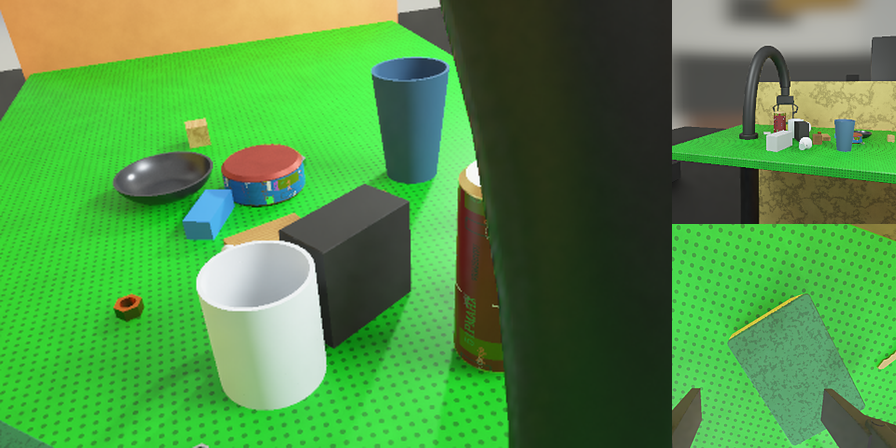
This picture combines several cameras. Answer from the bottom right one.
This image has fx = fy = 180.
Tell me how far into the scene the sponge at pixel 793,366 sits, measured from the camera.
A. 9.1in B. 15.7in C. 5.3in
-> C
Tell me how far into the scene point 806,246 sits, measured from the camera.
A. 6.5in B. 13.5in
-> A
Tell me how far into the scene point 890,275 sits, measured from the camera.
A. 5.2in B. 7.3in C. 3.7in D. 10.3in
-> B
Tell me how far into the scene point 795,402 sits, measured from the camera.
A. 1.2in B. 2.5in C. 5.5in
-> C
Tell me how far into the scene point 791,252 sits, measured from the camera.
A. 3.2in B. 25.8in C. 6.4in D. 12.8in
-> C
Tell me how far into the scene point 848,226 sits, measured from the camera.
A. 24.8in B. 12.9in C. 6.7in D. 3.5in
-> C
